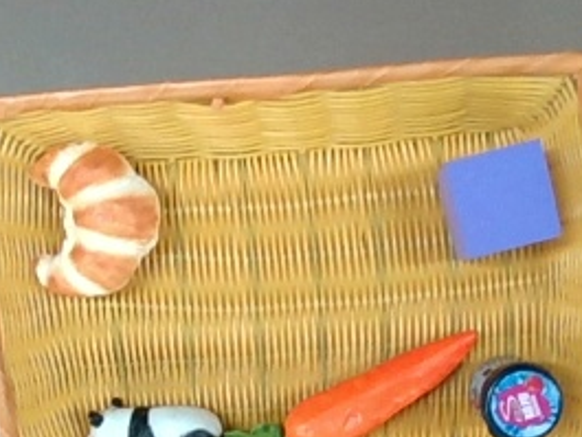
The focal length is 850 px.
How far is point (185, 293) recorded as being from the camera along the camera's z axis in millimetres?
595

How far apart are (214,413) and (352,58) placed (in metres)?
0.260

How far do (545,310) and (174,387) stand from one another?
0.856 ft

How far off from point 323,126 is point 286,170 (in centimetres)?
4.3

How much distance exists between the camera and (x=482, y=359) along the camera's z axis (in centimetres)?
56.7

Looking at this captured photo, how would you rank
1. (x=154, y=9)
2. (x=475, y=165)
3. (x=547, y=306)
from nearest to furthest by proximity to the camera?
(x=475, y=165) → (x=547, y=306) → (x=154, y=9)

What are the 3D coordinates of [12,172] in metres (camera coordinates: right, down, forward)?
(-0.179, -0.028, 0.580)

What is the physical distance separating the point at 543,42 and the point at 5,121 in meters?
0.356

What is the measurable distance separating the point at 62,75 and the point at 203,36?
10.0 centimetres

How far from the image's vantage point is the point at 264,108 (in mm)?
557

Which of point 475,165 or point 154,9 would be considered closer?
point 475,165

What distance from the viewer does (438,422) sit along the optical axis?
0.566 m

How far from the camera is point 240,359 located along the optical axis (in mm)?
589

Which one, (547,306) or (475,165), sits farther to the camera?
(547,306)

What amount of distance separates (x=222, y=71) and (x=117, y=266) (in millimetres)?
153

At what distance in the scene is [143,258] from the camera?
573 mm

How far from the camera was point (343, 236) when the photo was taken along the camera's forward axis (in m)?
0.588

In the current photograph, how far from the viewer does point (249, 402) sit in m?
0.586

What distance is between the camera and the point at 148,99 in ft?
1.805

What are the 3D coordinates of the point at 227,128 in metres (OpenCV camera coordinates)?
(-0.040, -0.057, 0.575)

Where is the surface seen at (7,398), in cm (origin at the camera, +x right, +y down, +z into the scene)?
(-18.0, 11.5, 54.9)

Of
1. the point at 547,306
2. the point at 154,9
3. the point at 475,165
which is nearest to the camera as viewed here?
the point at 475,165
